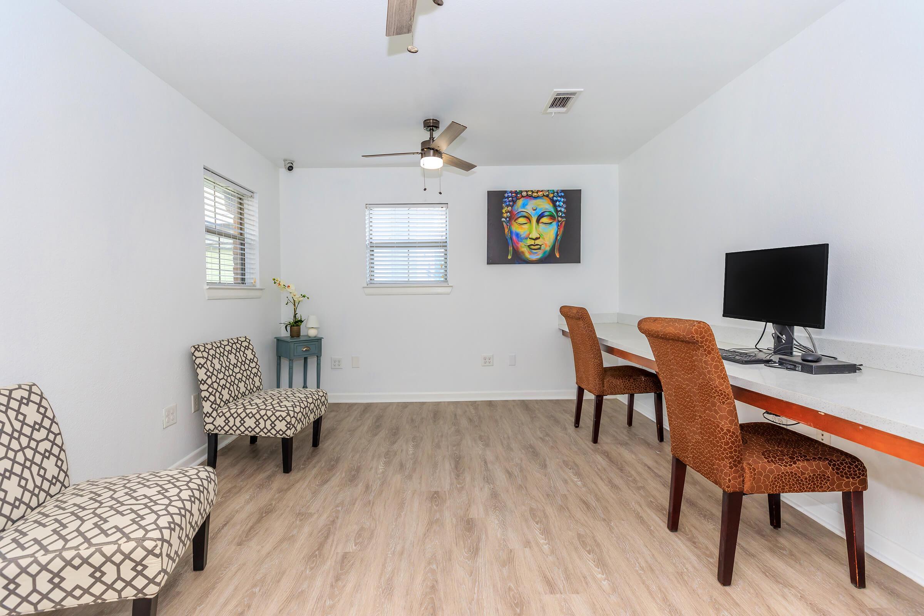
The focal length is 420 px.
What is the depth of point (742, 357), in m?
1.97
